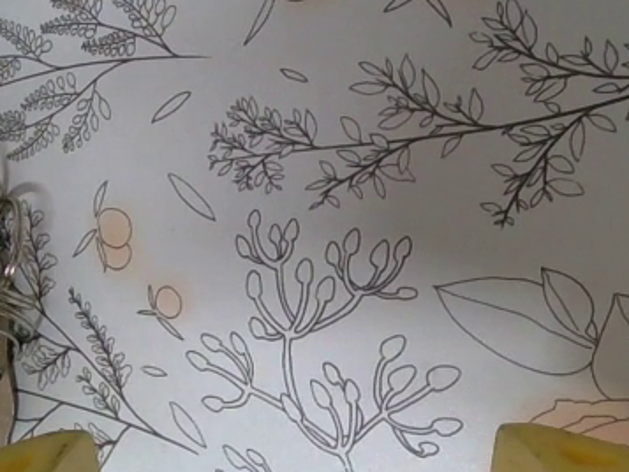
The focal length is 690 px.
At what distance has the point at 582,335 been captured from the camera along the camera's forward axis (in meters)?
0.109

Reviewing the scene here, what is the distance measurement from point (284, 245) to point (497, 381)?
0.044 meters

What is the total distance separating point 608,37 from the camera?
0.101 m

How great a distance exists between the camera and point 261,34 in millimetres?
126

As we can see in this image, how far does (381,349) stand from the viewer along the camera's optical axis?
0.406ft

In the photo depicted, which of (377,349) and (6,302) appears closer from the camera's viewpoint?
(377,349)

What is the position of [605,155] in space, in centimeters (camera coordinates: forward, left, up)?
(10.4, -4.3, 1.2)

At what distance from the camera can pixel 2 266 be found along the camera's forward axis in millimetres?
164

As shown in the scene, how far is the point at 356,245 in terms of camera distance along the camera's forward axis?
123mm

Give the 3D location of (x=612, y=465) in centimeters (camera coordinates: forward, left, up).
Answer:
(7.9, -3.3, -2.5)

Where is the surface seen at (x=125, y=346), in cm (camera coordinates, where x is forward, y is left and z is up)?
(15.0, 4.1, -2.4)

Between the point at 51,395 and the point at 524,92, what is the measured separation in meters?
0.124

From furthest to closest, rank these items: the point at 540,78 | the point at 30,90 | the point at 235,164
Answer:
the point at 30,90 > the point at 235,164 > the point at 540,78

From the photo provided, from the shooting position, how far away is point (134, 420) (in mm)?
151

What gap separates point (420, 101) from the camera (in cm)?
11.5

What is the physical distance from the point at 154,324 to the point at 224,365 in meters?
0.019

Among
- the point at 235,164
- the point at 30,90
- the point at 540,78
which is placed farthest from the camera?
the point at 30,90

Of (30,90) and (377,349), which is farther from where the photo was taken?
(30,90)

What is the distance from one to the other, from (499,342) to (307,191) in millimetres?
42

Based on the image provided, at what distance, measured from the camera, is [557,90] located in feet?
0.346

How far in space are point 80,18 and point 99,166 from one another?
0.032 metres

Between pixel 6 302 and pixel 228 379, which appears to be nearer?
pixel 228 379

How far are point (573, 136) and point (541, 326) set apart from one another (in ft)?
0.099
